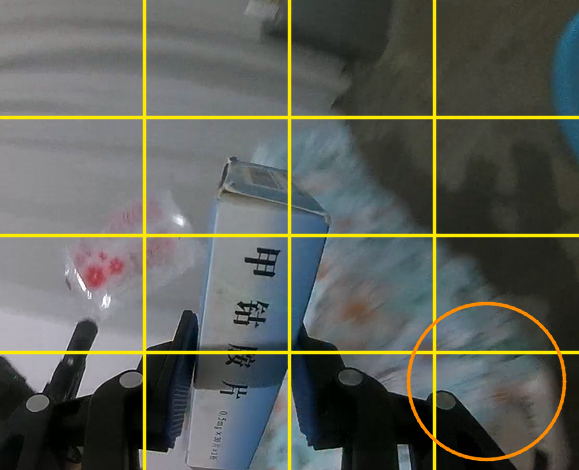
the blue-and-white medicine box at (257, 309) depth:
9.0 cm
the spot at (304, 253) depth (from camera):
8.6 cm
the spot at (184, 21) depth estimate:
102.9 cm
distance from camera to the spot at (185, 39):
100.2 cm
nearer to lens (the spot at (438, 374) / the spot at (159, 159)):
the spot at (438, 374)
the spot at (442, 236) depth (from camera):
72.1 cm
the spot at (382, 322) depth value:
22.1 cm
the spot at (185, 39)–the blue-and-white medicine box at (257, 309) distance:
124.1 cm
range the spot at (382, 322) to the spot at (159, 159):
118.6 cm
